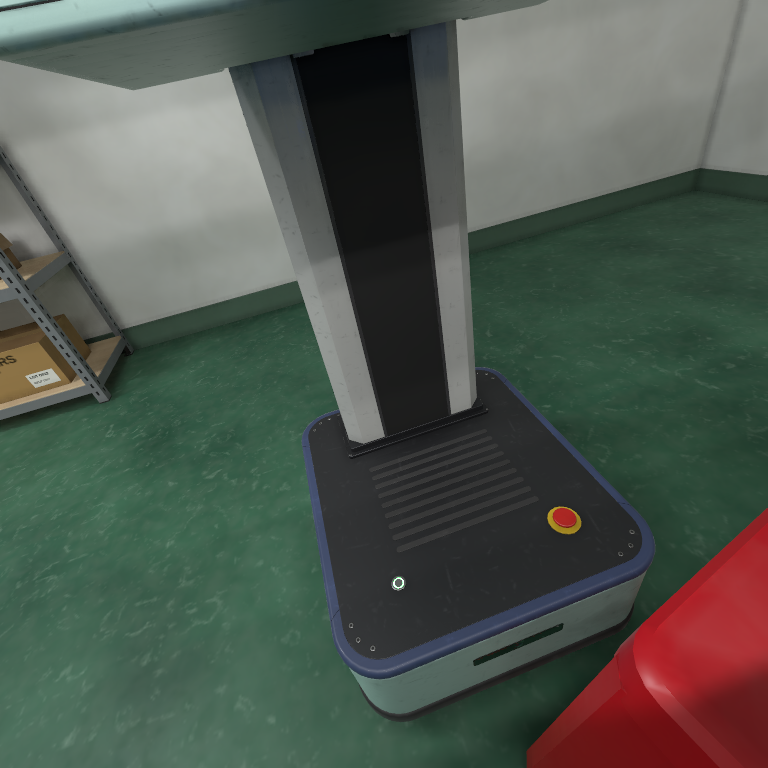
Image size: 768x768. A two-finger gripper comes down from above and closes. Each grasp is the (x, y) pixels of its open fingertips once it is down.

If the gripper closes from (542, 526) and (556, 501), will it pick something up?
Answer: No

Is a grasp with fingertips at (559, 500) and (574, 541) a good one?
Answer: Yes

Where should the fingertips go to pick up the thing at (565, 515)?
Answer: [[544, 515], [584, 525]]

